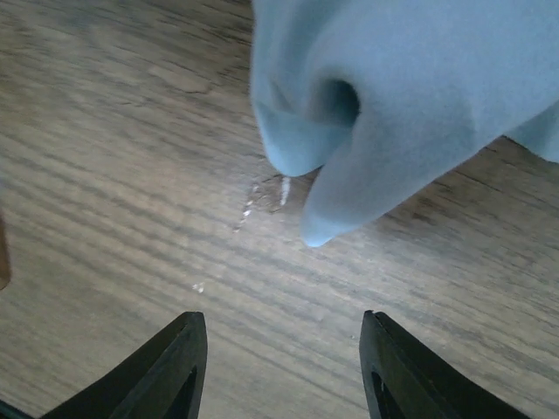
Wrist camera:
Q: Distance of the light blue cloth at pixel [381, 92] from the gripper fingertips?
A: 70 millimeters.
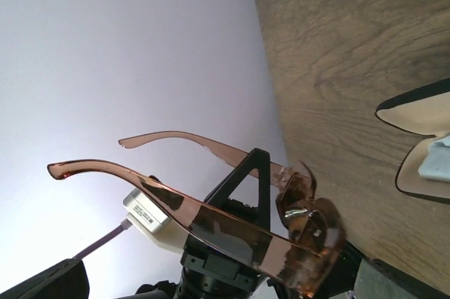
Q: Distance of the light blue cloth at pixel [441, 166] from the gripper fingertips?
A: 246 millimeters.
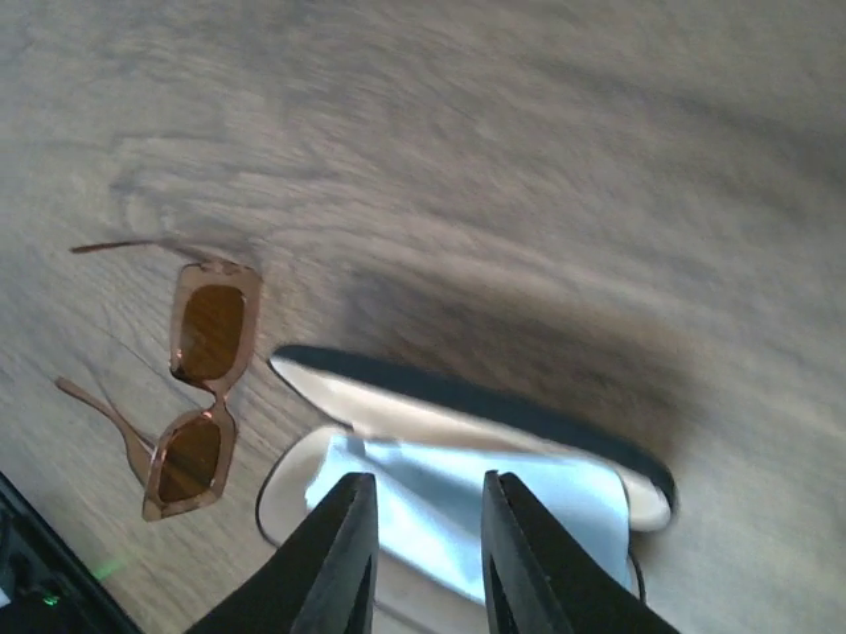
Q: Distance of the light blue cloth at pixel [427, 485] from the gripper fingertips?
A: 125 millimeters.
